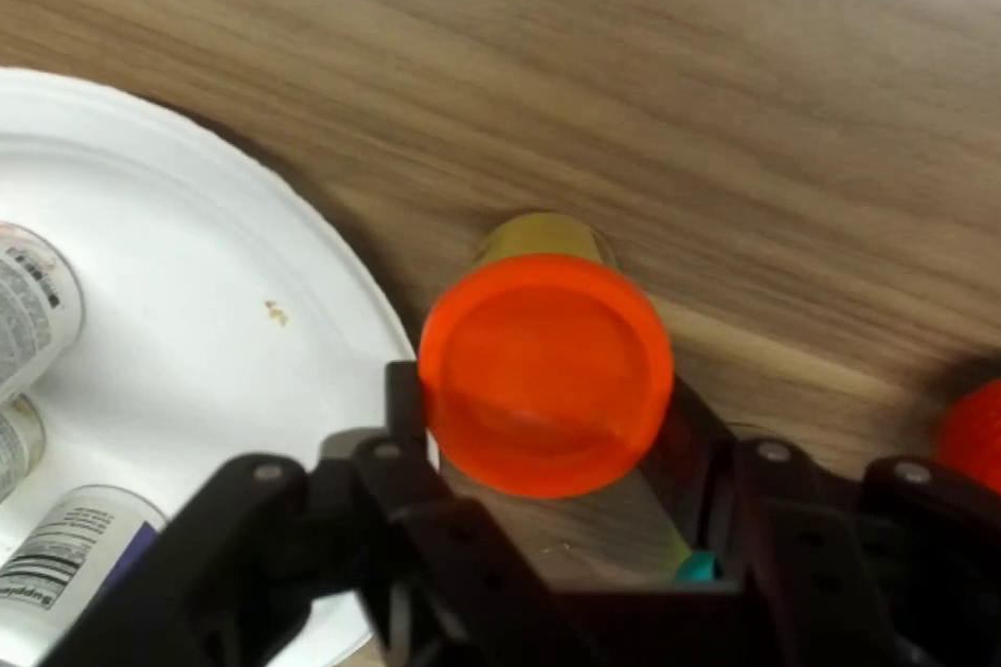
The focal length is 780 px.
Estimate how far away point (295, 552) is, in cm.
11.2
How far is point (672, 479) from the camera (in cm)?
14.6
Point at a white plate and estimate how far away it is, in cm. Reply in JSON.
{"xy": [217, 341], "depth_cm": 22.9}
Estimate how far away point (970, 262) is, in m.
0.187
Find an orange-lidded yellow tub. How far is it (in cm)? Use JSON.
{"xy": [546, 367], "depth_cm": 15.7}
